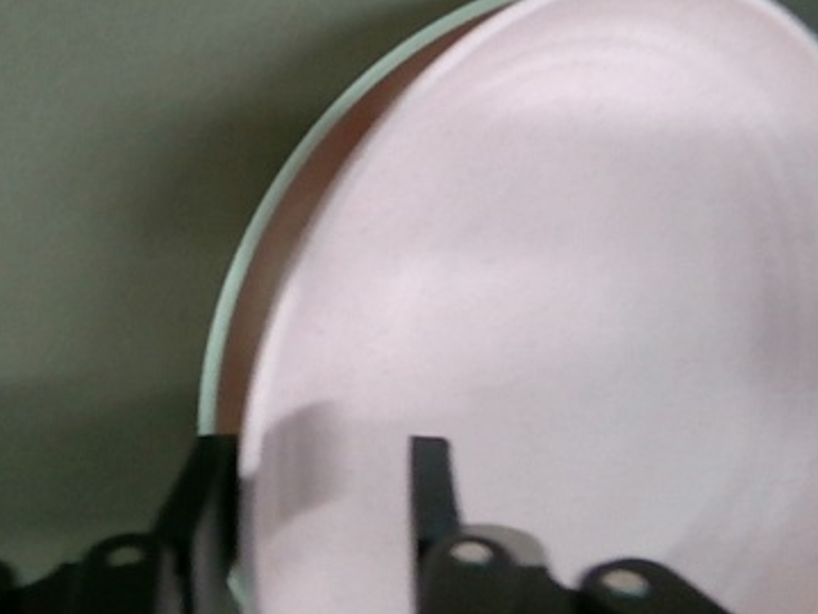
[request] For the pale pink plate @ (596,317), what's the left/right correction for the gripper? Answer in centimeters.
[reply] Right by 6.3 centimeters.
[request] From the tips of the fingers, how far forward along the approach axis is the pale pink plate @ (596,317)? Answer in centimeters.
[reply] 5.2 centimeters.
